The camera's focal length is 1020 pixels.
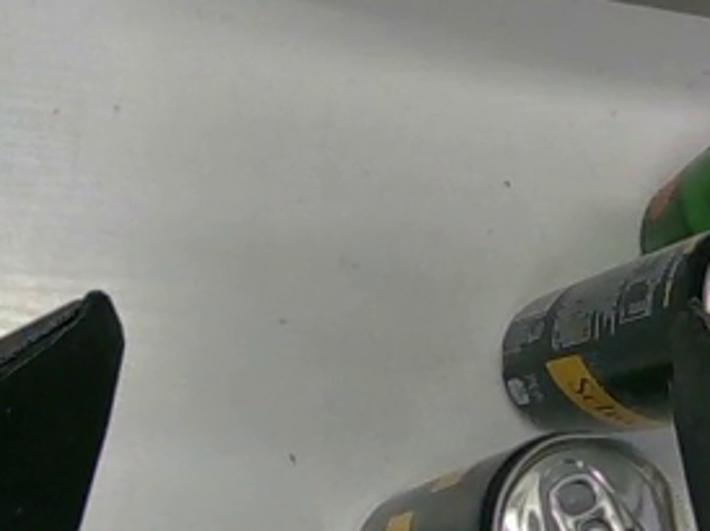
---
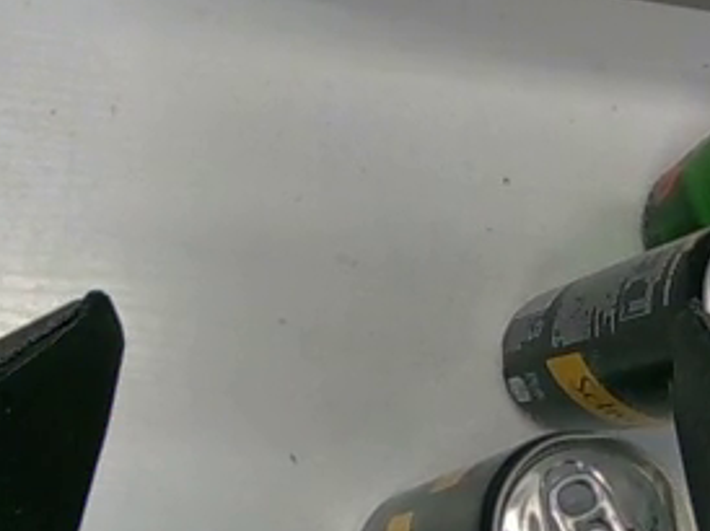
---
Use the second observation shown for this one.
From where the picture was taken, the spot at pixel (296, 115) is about 40.8 cm away.
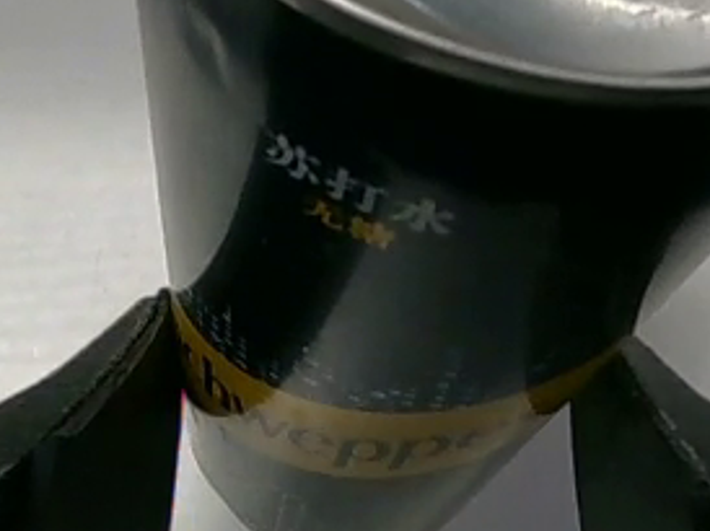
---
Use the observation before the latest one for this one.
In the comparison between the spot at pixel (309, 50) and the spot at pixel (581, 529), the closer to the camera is the spot at pixel (581, 529).
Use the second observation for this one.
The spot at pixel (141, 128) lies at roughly 39.3 cm from the camera.
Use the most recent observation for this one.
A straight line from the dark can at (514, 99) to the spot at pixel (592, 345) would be 4.5 cm long.
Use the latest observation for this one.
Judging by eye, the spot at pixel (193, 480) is 19.5 cm from the camera.
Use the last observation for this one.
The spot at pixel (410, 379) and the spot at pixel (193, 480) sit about 11.4 cm from each other.
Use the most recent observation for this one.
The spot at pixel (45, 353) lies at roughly 20.1 cm from the camera.
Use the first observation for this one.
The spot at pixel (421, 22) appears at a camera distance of 43.1 cm.
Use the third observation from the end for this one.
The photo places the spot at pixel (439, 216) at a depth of 41.3 cm.
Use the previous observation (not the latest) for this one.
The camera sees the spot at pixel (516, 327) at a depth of 39.1 cm.
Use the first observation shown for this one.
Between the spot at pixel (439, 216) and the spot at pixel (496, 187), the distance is 2.9 cm.
